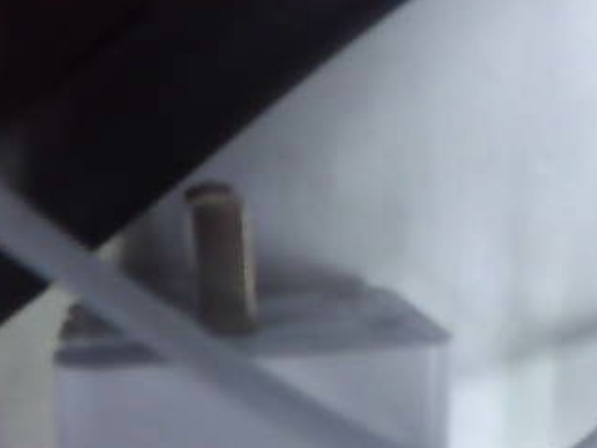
Ranking the surface at [506, 439] and the surface at [49, 234] by depth, the farther comes out as the surface at [506, 439].
The camera sees the surface at [346, 430] at a depth of 3.5 in.
In this image, the depth of the surface at [92, 42] is roughly 3.3 in.
Taking the surface at [224, 19] as the reference, the surface at [543, 411] is farther away by 1.7 in.
The image puts the surface at [403, 322] at a depth of 4.0 in.
In the real scene, the surface at [224, 19] and the surface at [403, 322] are separated by 1.6 in, point to point.
